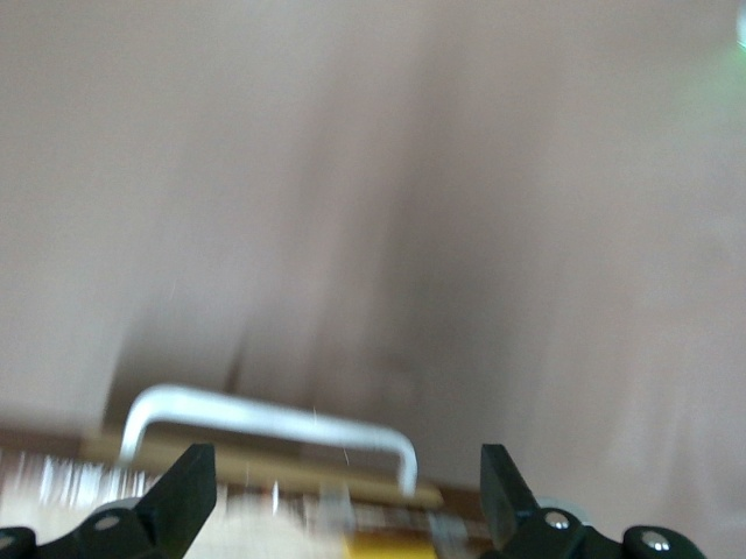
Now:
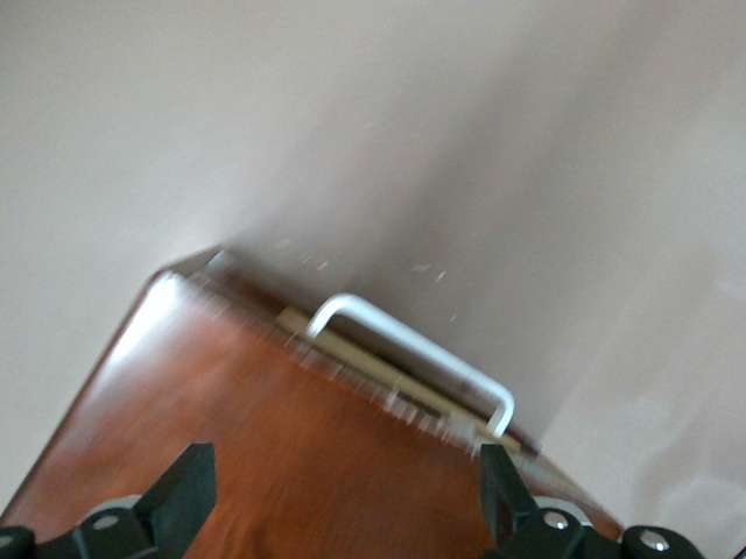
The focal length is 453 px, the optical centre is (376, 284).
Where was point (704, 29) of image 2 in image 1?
[513, 61]
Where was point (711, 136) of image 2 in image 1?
[566, 160]
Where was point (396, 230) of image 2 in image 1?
[244, 384]
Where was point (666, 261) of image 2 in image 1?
[569, 304]
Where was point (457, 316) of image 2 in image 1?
[349, 451]
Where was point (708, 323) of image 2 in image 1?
[644, 351]
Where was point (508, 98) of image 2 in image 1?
[324, 201]
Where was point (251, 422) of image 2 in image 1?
out of view
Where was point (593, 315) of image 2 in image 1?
[509, 392]
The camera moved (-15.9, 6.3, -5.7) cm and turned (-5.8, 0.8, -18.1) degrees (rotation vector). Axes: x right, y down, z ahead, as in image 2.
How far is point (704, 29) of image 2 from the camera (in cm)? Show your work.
In image 1: (513, 61)
Lens distortion: small
Without the rotation = (513, 61) rotated by (5.8, -0.8, 18.1) degrees = (586, 60)
Disparity in x = 586 - 704 = -118 px
Pixels from centre = 586 - 376 = 210 px
Depth = (focal length * move right - pixels from centre * move ahead) / disparity = (453 * (-15.9) - 210 * (-5.7)) / (-118) = (-7202.7 - (-1197)) / (-118) = -6005.7 / (-118) = 50.9 cm
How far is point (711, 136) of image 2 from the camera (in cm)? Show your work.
In image 1: (566, 160)
Lens distortion: small
Without the rotation = (566, 160) rotated by (5.8, -0.8, 18.1) degrees = (600, 177)
Disparity in x = 600 - 711 = -111 px
Pixels from centre = 600 - 376 = 224 px
Depth = (focal length * move right - pixels from centre * move ahead) / disparity = (453 * (-15.9) - 224 * (-5.7)) / (-111) = (-7202.7 - (-1276.8)) / (-111) = -5925.9 / (-111) = 53.4 cm
